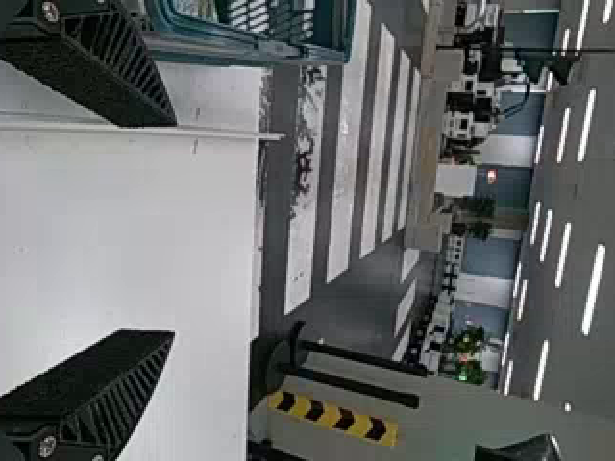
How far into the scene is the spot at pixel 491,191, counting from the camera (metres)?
I'd estimate 13.04 metres.

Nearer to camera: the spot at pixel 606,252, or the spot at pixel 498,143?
I'd say the spot at pixel 606,252.

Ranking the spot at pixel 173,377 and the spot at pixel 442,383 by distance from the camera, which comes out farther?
Farther: the spot at pixel 442,383

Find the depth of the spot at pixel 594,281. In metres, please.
Looks like 5.43 metres.

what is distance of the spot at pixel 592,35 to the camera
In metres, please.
That's 7.49 metres.

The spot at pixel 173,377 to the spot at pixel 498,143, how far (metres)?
Around 14.05 metres, point to point.

